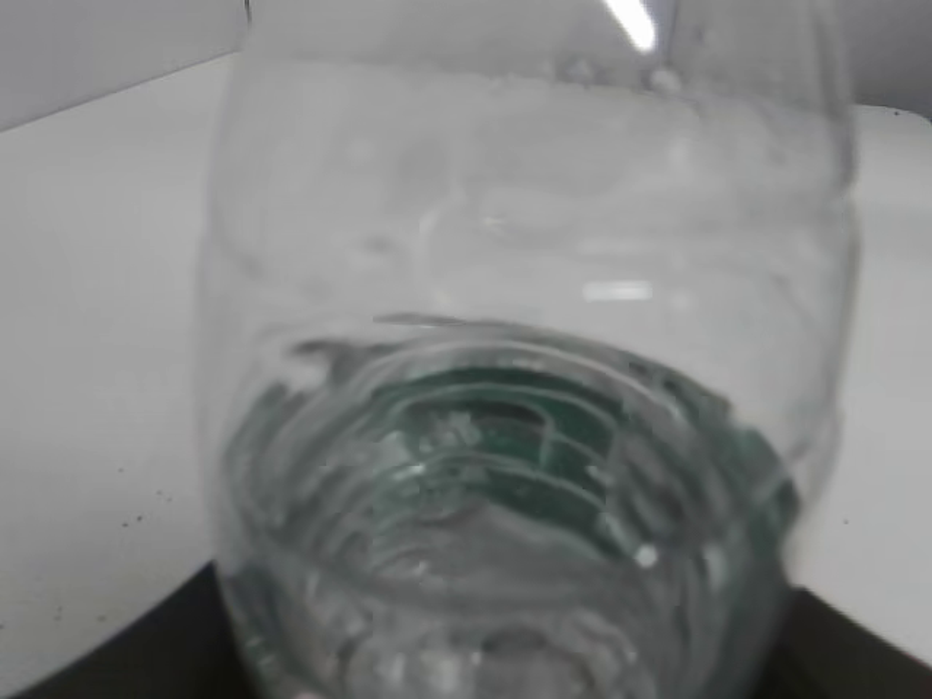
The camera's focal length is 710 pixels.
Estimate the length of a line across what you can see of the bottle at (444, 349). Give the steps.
Physical span ≈ 23.7 cm
Edges: (198, 349), (843, 349)
Span in pixels = 843 - 198 = 645 px
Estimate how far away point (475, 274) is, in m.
0.304
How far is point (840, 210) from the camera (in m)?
0.375
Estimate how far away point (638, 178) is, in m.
0.397
